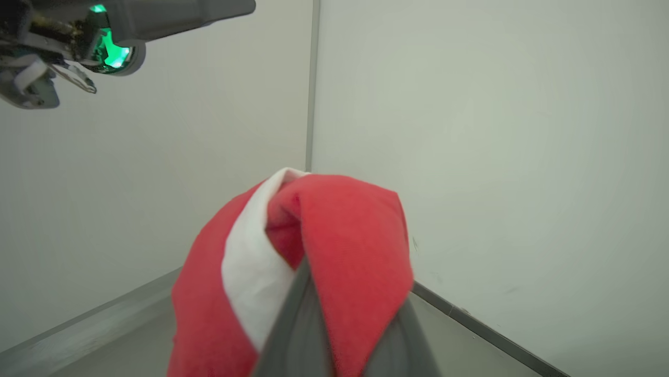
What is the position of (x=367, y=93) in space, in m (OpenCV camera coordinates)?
(0.101, -0.356, 0.795)

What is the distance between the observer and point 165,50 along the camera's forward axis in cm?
56.1

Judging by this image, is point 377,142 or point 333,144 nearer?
point 377,142

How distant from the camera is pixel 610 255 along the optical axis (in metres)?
0.50

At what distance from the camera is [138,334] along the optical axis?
2.109 ft

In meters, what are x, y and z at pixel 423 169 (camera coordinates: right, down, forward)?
(0.249, -0.115, 0.733)

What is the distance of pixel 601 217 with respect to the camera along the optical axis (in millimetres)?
496

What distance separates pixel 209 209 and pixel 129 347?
38.8cm

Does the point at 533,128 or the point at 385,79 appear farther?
the point at 385,79

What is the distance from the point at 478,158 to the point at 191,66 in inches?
28.61

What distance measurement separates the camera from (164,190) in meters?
0.66

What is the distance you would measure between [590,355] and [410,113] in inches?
28.91

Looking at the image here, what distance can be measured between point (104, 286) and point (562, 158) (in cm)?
110.1

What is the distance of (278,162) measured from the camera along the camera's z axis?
905 mm

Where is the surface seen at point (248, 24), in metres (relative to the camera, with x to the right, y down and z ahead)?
(-0.228, -0.488, 0.670)

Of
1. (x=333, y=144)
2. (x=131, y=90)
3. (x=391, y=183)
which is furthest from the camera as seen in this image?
(x=333, y=144)

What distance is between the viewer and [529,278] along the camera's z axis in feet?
2.04

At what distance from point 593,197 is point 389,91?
53.7cm

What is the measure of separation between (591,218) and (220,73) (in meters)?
0.91

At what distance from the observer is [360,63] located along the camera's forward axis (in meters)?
0.78

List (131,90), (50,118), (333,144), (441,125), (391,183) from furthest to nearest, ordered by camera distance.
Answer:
1. (333,144)
2. (391,183)
3. (441,125)
4. (131,90)
5. (50,118)

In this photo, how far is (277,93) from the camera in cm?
82.1

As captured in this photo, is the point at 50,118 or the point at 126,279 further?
the point at 126,279
